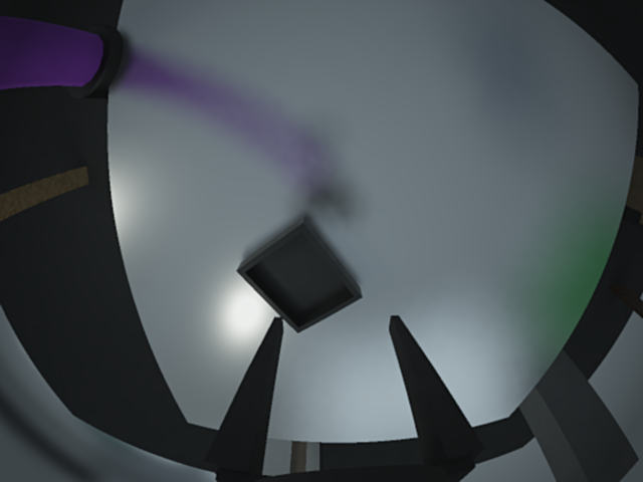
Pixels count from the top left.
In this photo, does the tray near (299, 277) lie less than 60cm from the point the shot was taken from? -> yes
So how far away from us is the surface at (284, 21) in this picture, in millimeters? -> 179mm.
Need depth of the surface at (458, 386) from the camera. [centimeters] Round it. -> Its depth is about 37cm.
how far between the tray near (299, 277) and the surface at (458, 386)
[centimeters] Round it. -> I get 35cm.
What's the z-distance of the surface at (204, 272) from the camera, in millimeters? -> The camera is 277mm from the surface at (204, 272).
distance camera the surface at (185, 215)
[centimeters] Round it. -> Its depth is about 25cm.
